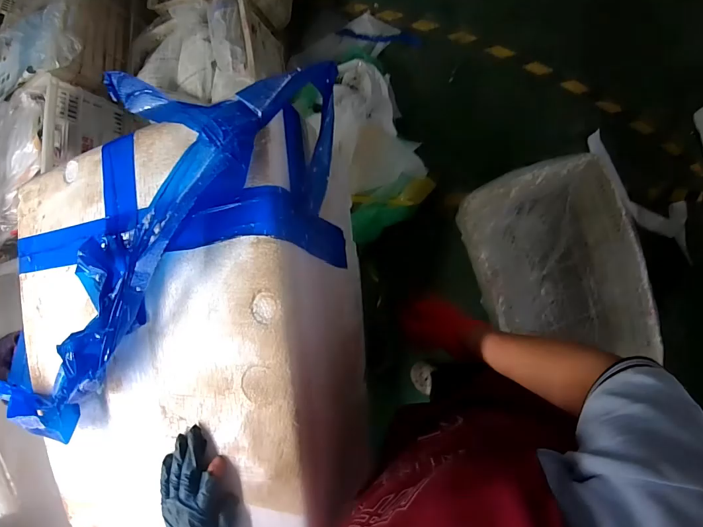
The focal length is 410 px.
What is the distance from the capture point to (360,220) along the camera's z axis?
107.7cm

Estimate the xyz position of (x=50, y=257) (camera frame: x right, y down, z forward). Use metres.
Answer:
(-0.400, -0.021, 0.437)

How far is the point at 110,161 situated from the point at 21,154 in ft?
2.13

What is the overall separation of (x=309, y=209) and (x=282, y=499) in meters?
0.30

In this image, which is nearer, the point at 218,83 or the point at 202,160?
the point at 202,160

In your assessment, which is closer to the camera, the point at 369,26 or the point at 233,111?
the point at 233,111

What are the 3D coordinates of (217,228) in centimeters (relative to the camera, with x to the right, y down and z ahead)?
(-12.8, -3.5, 37.8)

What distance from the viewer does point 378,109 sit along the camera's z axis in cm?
115.7

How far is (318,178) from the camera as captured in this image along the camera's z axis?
428 mm

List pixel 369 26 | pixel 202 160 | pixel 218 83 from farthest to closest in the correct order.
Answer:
pixel 369 26 → pixel 218 83 → pixel 202 160

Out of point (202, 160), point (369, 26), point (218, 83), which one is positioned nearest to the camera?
point (202, 160)

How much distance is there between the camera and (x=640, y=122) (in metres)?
1.12

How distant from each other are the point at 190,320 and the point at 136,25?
120.8 centimetres

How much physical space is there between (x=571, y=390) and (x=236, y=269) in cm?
35.0

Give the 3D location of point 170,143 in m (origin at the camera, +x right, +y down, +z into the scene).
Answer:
(-0.189, -0.134, 0.393)

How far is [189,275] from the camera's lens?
387 mm

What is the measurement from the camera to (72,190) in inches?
16.72

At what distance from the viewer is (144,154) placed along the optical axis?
40.0 cm

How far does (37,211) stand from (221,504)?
46.6 cm

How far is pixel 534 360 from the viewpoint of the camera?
0.39m

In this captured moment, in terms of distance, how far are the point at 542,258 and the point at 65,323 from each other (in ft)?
3.93

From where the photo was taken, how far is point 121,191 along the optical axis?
40.7 cm

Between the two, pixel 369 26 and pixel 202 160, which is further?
pixel 369 26
